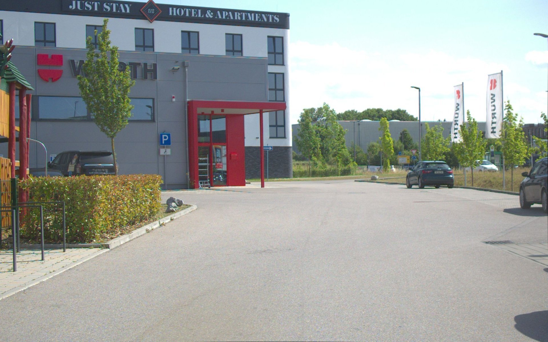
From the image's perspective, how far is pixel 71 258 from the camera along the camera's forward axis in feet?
47.6

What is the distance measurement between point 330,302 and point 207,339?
8.23 ft

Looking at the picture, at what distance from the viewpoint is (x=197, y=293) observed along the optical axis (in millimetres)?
10830

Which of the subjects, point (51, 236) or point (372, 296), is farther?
point (51, 236)

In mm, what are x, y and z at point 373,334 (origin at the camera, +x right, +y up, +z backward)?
(864, -1417, -8336)

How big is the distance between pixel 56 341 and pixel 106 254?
729cm

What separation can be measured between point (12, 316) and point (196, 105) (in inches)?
1565

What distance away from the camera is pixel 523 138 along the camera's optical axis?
5470 cm

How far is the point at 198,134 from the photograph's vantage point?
48.5 m

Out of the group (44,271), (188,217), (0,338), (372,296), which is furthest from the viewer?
(188,217)

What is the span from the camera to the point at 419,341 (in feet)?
26.4

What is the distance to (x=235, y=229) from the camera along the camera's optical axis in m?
20.7

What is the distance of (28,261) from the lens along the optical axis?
13.9 metres

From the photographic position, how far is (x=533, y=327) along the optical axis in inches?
344

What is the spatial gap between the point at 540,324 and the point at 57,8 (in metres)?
70.8

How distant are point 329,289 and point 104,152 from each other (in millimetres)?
29984

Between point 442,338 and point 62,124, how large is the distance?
39217mm

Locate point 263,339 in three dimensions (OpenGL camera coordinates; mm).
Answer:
(-76, -1408, -8075)

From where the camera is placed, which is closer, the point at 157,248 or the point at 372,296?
the point at 372,296

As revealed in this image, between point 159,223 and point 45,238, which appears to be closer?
point 45,238

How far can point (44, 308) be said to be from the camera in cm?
961

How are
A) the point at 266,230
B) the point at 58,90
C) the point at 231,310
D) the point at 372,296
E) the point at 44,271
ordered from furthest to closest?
the point at 58,90, the point at 266,230, the point at 44,271, the point at 372,296, the point at 231,310

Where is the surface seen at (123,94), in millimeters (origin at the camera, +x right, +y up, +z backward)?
(-4677, 2291, -30819)
